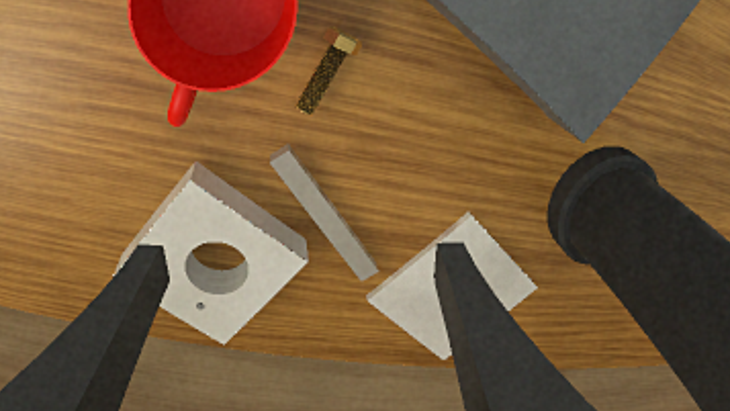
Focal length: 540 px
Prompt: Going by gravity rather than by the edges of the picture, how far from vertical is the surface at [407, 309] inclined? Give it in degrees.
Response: 90

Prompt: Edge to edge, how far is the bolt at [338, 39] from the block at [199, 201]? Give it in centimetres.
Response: 6.8

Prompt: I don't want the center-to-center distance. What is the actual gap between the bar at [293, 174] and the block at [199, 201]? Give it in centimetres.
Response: 1.5

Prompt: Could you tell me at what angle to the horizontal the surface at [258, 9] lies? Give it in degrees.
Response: 0

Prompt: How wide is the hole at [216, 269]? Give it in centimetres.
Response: 4.0

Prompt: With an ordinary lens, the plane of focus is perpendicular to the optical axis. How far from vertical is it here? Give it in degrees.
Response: 60

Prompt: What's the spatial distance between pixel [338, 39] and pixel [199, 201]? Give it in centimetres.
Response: 12.1

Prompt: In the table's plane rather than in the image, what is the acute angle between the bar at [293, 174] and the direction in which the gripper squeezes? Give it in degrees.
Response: 59

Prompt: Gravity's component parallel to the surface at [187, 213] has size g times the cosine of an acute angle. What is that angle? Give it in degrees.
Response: 90

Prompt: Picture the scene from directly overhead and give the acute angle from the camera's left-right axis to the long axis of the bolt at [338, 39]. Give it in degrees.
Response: 59

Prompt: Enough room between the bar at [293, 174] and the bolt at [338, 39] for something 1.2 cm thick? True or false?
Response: true

